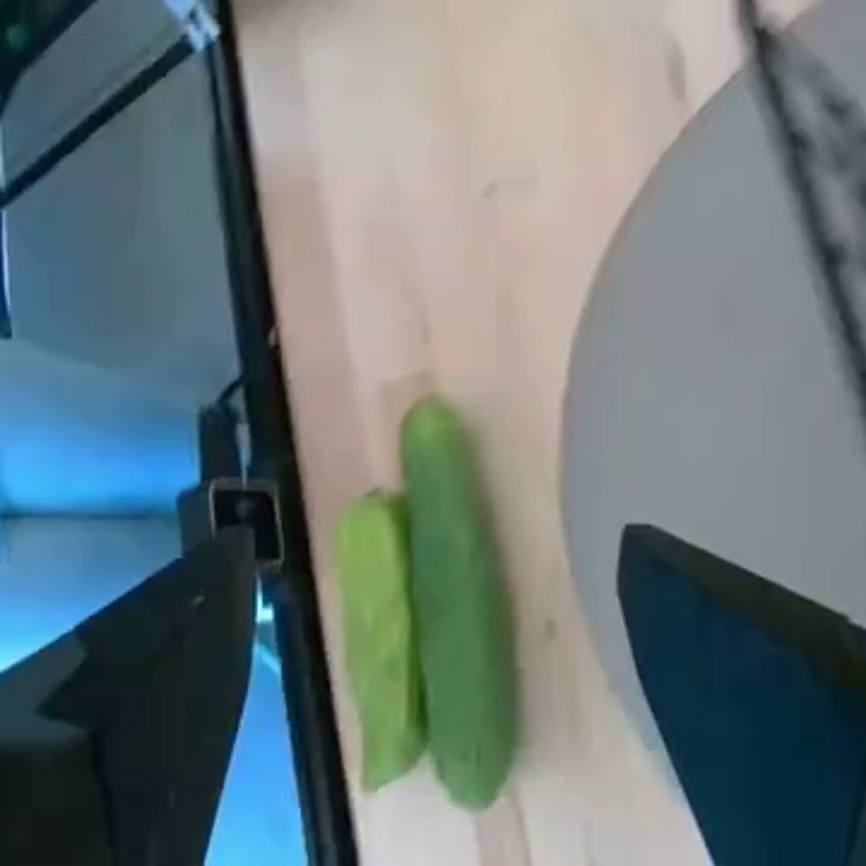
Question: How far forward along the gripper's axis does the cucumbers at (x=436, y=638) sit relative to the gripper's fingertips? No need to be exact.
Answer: Still 16 cm.

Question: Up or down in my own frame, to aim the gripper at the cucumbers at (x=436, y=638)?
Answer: You'd move down.

